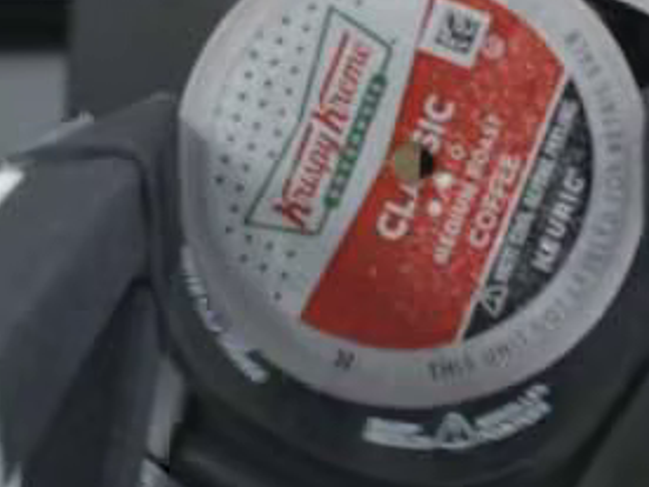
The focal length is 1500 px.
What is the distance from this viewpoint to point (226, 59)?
0.127m

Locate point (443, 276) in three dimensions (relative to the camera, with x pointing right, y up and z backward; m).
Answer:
(0.010, -0.003, -0.126)

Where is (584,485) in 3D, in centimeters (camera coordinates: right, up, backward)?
(7.1, -6.6, -41.1)

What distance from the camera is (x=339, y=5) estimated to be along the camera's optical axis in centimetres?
12.4

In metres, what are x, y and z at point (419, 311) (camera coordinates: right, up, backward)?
(0.008, -0.006, -0.127)

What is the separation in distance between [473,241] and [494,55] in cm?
1.6

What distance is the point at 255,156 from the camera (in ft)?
0.418

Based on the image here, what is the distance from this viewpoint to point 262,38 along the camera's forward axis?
12.6 centimetres

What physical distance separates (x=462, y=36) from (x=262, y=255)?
1.00 inches

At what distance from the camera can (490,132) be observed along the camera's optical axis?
12.3 cm

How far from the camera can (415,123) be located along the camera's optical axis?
0.124 metres

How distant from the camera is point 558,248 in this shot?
0.124 meters

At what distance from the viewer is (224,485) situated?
1.602ft

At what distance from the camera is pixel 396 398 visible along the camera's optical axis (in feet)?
0.422
